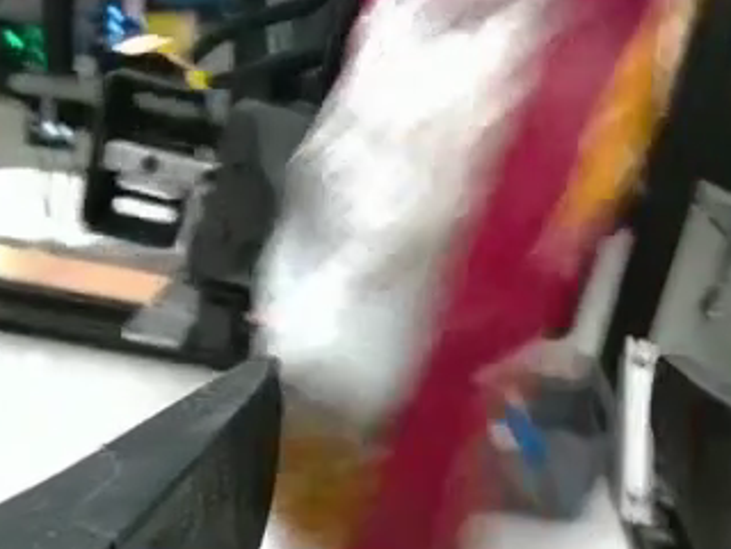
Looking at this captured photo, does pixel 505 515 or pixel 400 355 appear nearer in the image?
pixel 400 355

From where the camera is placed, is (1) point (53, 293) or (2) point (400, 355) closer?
(2) point (400, 355)

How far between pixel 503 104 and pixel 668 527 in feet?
2.174

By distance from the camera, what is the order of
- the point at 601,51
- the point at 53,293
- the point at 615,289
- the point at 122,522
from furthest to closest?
the point at 53,293, the point at 615,289, the point at 601,51, the point at 122,522

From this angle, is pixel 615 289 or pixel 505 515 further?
pixel 615 289

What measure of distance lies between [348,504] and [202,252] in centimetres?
15.1

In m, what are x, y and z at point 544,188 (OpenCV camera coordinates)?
(0.024, -0.011, 0.098)

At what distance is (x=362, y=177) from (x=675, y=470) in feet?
0.199

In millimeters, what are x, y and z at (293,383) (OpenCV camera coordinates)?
(-11, 16, 112)

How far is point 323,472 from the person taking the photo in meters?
0.112

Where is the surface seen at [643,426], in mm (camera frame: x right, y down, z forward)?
(230, 125, 600)

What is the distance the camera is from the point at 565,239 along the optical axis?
98 mm

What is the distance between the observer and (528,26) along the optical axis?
0.101m

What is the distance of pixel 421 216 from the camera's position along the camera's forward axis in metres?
0.105

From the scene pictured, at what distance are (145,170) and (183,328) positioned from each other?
476 millimetres

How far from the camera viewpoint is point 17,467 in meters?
0.536

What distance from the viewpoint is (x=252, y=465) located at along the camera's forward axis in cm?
9.4

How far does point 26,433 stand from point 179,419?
551 millimetres

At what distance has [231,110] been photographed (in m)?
0.236

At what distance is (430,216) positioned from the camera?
0.104 meters

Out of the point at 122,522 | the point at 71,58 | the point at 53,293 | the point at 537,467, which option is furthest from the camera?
the point at 71,58

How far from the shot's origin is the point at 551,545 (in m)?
0.533

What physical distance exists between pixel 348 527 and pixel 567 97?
0.069 metres
